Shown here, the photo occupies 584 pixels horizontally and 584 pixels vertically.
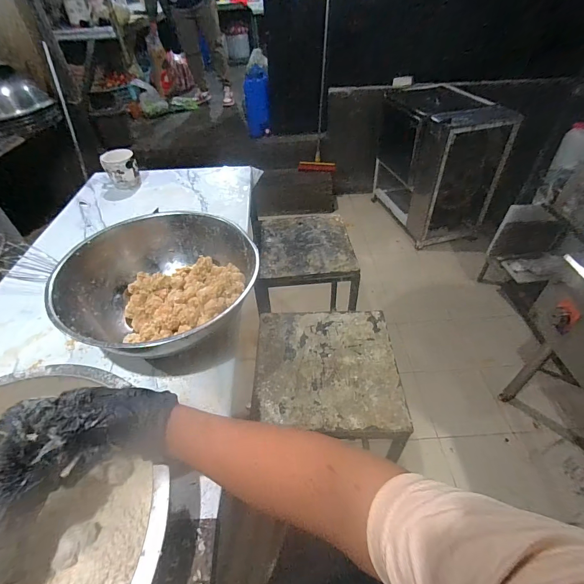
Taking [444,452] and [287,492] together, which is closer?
[287,492]

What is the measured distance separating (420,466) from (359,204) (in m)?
2.06

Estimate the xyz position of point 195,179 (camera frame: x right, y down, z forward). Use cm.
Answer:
(-30.4, -35.2, 101.9)

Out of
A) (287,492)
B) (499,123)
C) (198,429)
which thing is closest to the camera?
(287,492)

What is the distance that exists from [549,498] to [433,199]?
1478 mm

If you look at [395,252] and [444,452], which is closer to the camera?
[444,452]

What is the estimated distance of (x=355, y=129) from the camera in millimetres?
2464

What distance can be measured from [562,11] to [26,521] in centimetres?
246.2

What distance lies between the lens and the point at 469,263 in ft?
6.70

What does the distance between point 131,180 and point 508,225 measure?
1.64 metres

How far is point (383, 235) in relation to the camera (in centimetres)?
236.8

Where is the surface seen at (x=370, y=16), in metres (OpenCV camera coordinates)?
(0.495, -1.747, 2.060)

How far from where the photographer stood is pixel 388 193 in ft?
8.45

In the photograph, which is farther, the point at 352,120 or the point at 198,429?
the point at 352,120

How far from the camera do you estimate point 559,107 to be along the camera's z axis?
1598 mm

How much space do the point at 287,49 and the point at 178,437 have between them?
2692 millimetres

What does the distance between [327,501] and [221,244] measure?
480mm

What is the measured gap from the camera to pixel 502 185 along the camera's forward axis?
6.578 ft

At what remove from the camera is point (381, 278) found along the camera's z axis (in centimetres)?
201.5

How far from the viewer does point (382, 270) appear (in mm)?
2068

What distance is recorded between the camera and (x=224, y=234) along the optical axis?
2.045 feet

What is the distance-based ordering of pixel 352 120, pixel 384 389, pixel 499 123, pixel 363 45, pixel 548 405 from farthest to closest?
1. pixel 352 120
2. pixel 363 45
3. pixel 499 123
4. pixel 548 405
5. pixel 384 389

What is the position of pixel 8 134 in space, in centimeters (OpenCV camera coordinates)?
(-178.3, -99.0, 204.1)
